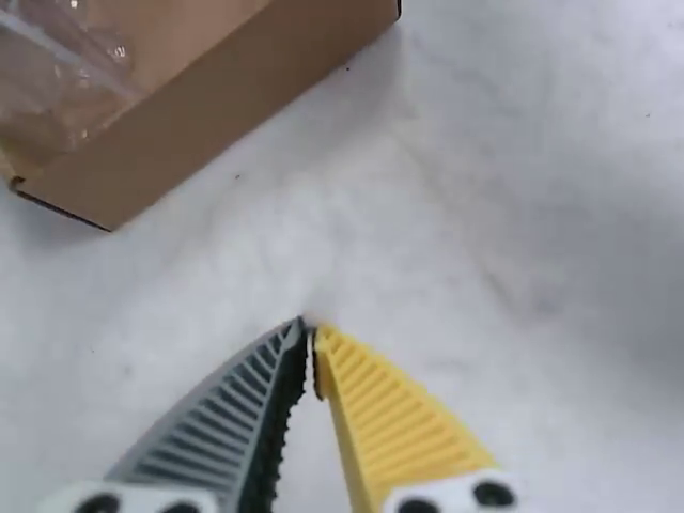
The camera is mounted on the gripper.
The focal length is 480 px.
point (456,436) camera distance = 9.0 cm
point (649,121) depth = 18.0 cm
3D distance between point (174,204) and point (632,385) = 18.9 cm
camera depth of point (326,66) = 20.3 cm
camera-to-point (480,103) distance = 19.7 cm
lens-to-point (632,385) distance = 15.9 cm
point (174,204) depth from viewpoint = 21.3 cm
